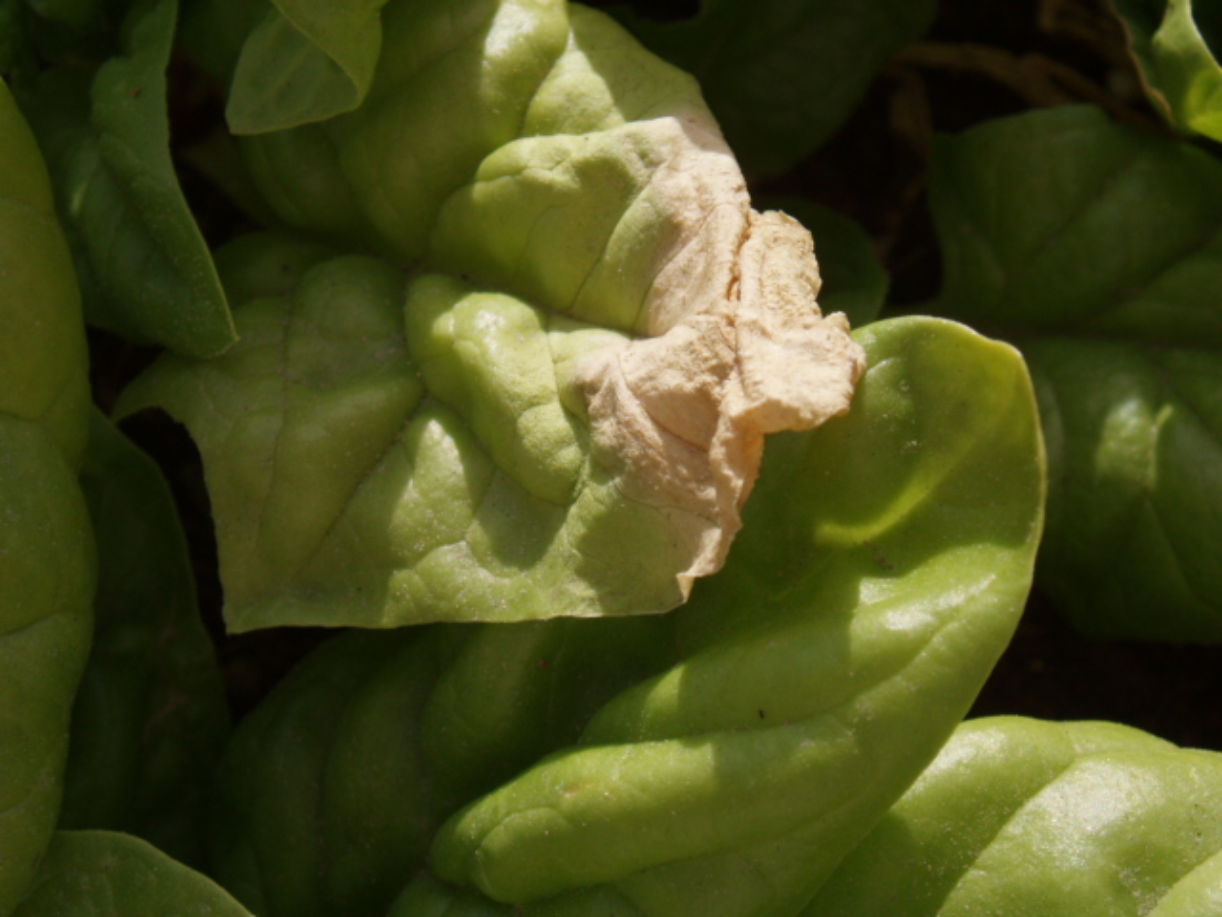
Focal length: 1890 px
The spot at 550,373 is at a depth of 246 millimetres.
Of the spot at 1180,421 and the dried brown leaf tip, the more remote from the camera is the spot at 1180,421.
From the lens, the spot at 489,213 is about 254 millimetres away.
